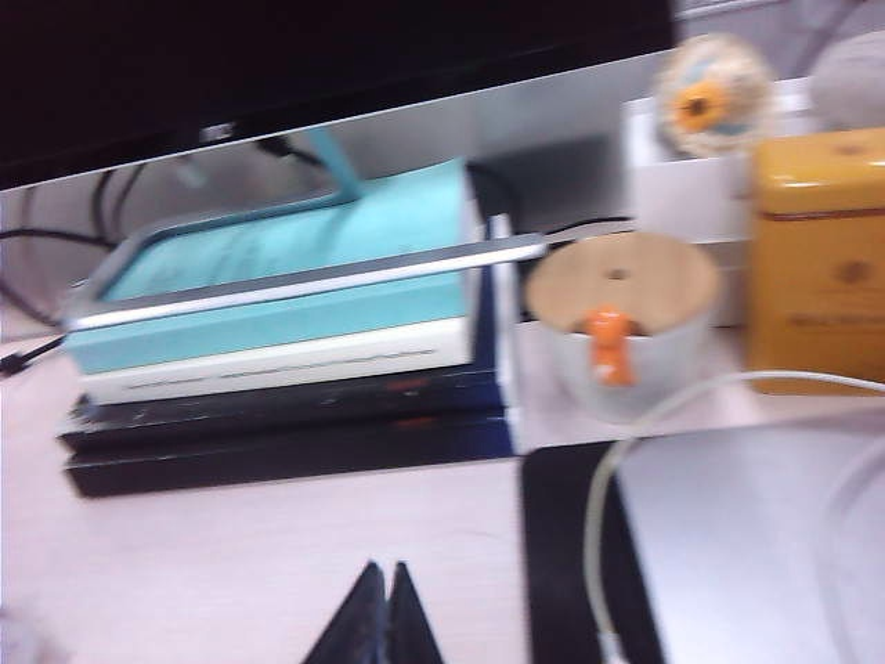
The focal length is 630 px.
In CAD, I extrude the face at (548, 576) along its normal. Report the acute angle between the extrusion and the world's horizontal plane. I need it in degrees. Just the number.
87
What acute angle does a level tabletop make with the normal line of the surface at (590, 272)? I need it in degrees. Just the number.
90
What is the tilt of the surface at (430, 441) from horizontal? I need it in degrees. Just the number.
82
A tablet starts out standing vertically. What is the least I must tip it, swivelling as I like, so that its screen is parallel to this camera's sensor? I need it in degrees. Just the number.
35
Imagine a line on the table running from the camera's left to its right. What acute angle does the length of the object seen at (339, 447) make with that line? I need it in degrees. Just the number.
4
